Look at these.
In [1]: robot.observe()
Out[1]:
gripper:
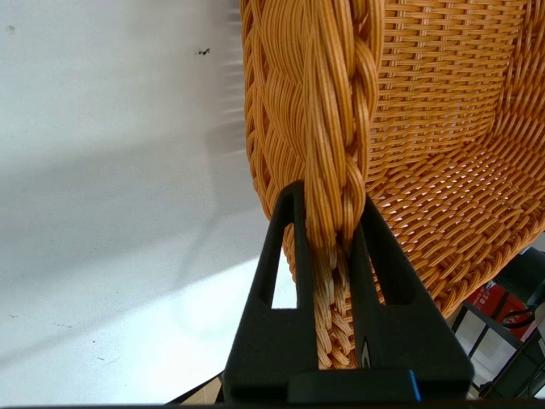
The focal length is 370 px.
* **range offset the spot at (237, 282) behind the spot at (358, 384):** 19.5 cm.
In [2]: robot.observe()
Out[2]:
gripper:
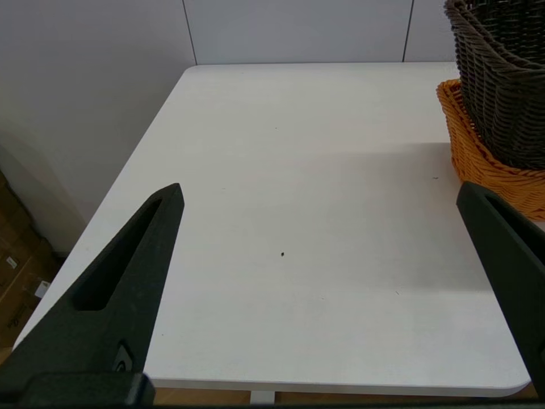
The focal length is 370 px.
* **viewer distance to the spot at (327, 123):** 53.7 cm.
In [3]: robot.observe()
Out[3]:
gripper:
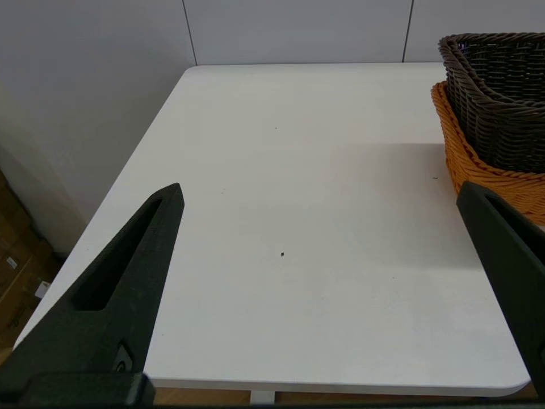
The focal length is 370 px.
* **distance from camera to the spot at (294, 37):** 66.6 cm.
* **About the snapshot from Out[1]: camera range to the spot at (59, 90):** 13.8 cm.
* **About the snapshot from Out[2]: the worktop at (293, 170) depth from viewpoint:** 46.2 cm.
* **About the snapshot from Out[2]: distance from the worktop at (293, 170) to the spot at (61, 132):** 64.5 cm.
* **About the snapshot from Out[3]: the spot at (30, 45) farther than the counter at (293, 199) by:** 29.9 cm.
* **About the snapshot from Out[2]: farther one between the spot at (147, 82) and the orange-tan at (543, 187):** The spot at (147, 82).
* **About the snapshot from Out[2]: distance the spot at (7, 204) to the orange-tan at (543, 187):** 114.5 cm.
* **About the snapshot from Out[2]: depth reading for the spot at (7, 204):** 98.6 cm.
